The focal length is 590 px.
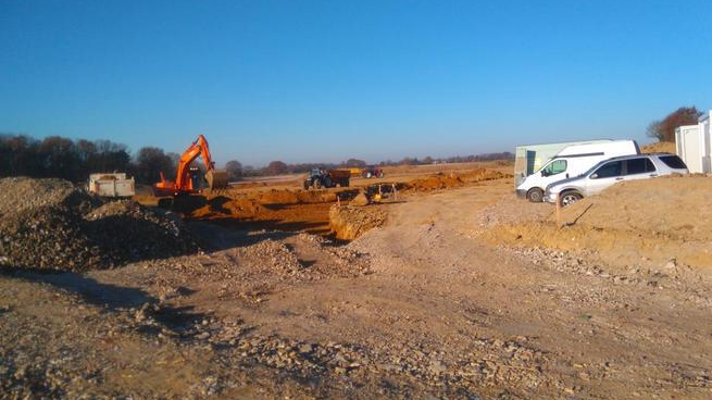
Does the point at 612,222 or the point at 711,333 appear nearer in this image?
the point at 711,333

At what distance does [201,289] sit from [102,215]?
780 centimetres

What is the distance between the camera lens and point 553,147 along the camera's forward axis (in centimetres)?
2720

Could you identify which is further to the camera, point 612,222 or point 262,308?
point 612,222

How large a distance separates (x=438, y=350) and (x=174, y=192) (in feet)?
87.1

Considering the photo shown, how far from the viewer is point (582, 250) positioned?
42.5 feet

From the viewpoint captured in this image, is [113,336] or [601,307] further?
[601,307]

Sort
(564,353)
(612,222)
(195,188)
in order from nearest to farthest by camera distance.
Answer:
(564,353)
(612,222)
(195,188)

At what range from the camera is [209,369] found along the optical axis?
576cm

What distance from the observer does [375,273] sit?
41.2ft

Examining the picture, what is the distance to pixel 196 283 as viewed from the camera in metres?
11.4

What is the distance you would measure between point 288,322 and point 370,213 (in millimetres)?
17372

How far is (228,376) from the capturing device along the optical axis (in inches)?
220

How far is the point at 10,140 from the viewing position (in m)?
46.8

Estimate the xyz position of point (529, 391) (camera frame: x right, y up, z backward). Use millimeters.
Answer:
(1593, -1760, -5527)

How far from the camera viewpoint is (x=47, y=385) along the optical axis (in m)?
5.48

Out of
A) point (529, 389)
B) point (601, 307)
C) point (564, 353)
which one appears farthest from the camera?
point (601, 307)

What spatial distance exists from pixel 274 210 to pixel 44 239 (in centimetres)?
1915

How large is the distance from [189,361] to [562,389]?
3.63 meters

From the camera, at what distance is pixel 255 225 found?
2689 centimetres

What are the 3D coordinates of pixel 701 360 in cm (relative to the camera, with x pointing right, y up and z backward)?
(372, -172, -654)

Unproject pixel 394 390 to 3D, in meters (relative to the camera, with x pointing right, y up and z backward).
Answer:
(0.34, -1.74, -5.45)

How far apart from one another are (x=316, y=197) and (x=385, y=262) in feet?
86.6
